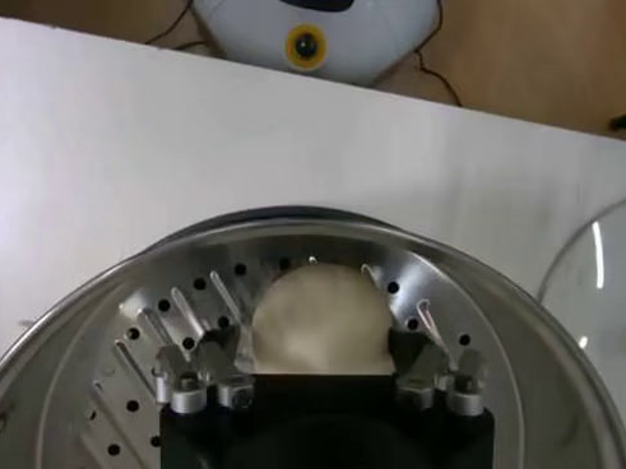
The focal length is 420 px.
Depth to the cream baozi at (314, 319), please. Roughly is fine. 9 in
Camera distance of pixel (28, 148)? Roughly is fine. 13 in
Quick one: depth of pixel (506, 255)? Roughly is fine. 16 in
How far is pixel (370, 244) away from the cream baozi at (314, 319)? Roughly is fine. 2 in
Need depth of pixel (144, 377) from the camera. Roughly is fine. 9 in
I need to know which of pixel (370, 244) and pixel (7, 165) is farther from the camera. Pixel (7, 165)
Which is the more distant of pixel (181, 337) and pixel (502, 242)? Pixel (502, 242)
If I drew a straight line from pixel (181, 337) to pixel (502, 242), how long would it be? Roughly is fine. 12 in
